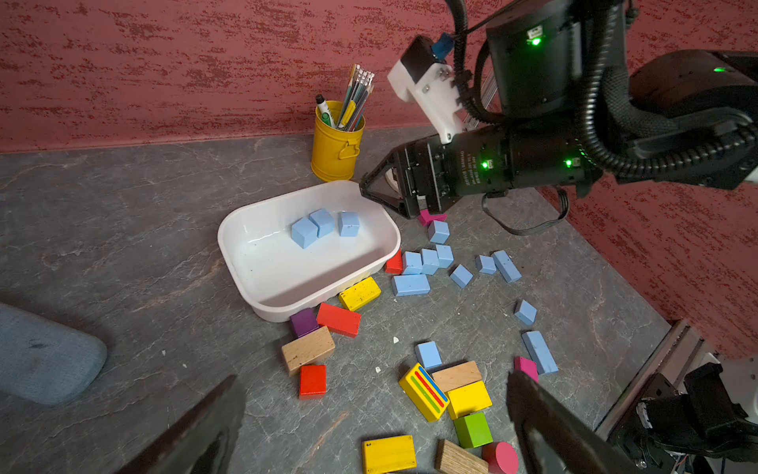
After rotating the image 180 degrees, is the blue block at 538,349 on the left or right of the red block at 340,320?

left

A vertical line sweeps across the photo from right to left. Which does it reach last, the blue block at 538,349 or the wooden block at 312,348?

the wooden block

